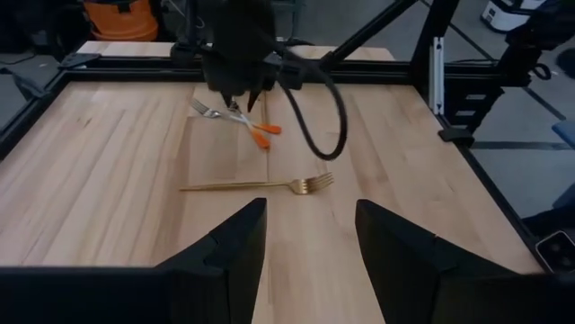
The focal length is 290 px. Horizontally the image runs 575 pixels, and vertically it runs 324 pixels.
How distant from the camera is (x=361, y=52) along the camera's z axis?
2.394 feet

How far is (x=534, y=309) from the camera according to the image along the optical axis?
40 millimetres

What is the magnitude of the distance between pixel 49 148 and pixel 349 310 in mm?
492

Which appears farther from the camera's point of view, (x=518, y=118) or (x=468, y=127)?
(x=518, y=118)

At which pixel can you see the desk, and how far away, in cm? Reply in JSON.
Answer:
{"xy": [108, 154], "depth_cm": 44.6}

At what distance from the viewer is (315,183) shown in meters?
0.428

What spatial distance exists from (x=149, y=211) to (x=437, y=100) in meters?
0.553

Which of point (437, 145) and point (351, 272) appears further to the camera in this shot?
point (437, 145)

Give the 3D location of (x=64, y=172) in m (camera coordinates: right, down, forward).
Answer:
(-0.325, 0.011, 0.415)

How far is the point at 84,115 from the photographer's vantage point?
506mm

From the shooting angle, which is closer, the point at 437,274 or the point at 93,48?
the point at 437,274

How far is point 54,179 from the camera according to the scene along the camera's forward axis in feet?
1.330

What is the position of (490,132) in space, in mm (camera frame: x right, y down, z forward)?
(1407, -225, 2021)

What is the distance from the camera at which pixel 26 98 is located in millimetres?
515

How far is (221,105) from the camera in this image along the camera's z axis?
550 millimetres

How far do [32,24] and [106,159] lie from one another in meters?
2.617

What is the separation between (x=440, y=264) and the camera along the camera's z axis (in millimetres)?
61

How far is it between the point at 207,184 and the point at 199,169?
33 millimetres

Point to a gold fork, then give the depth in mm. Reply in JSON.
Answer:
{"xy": [305, 185], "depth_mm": 422}
